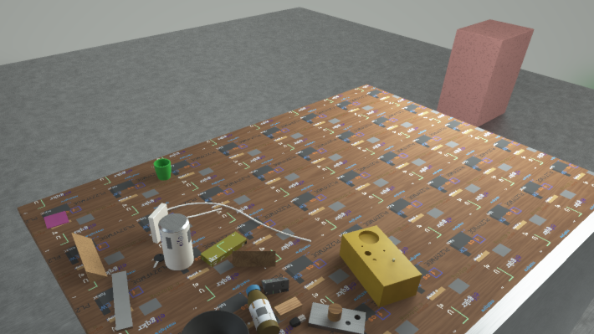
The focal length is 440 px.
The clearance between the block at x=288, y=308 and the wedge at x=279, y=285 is 0.033 m.
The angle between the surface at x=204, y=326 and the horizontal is 54 degrees.
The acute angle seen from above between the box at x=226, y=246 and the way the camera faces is 39 degrees.
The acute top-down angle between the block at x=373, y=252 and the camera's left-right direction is 66 degrees.
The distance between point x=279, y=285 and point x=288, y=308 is 0.060 m.
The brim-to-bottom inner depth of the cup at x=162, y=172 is 0.047 m.
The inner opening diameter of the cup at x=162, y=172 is 0.042 m.
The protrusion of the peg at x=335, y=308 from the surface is 0.024 m.
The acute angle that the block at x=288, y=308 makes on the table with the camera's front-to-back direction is 54 degrees.
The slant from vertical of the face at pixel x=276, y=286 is 1 degree.
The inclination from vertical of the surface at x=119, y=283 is 90 degrees.
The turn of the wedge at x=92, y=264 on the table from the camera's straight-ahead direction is 36 degrees.
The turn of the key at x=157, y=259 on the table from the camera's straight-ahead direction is 14 degrees.
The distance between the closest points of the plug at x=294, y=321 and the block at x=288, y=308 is 0.014 m.
